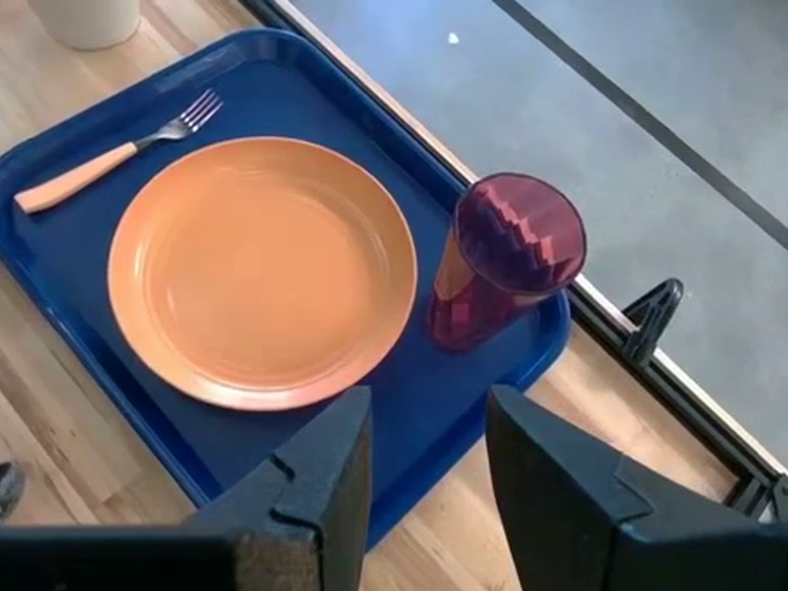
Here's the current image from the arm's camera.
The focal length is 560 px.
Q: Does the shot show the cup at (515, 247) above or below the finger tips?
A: In the shot, the cup at (515, 247) is above the finger tips.
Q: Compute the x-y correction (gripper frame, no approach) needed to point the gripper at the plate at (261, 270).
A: Go 4.6 inches left and 3.2 inches down.
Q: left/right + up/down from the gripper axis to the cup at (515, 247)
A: It's 2.9 inches right and 1.2 inches down.
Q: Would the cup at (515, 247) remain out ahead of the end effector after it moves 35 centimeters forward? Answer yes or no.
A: No.
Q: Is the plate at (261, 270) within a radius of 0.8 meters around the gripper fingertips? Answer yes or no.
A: Yes.
